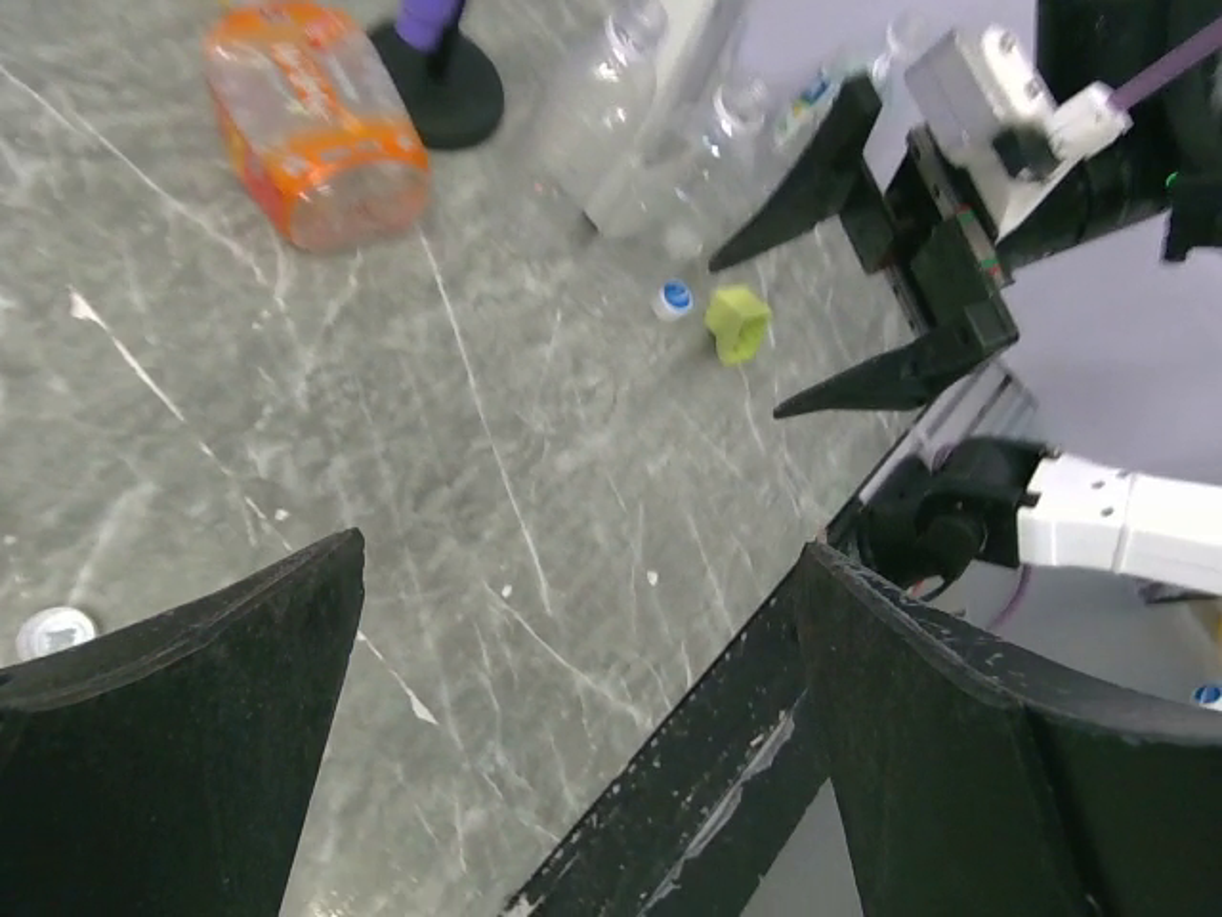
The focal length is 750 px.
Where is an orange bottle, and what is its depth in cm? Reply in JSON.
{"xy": [329, 153], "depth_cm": 43.5}
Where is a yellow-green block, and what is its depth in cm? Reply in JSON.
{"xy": [736, 316], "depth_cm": 58.3}
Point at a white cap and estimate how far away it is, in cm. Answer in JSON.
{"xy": [58, 629], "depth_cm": 37.2}
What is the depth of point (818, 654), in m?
0.13
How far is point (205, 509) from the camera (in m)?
0.42
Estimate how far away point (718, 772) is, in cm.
49.7
